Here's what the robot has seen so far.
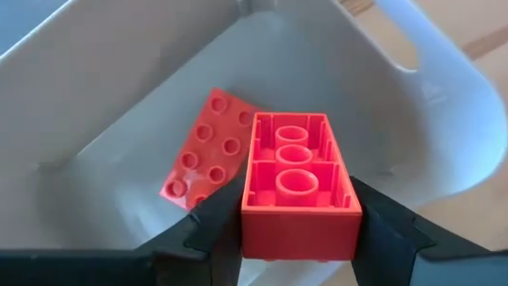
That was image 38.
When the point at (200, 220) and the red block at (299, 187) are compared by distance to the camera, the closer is the point at (200, 220).
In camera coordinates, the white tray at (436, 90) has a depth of one hundred twelve millimetres.
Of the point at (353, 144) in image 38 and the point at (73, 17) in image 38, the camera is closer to the point at (73, 17) in image 38.
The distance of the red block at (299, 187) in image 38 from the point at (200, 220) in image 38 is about thirty-five millimetres.
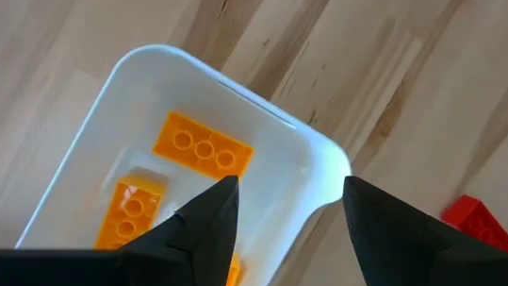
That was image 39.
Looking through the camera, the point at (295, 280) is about two hundred seventy millimetres away.
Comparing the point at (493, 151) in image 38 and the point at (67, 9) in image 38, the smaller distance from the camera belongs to the point at (493, 151) in image 38.
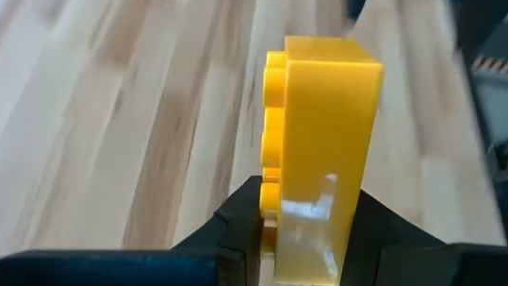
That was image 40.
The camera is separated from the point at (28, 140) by three hundred one millimetres.
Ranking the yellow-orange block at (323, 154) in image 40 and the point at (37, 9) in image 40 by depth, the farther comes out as the point at (37, 9) in image 40.
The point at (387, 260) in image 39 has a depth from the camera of seventy-seven millimetres.
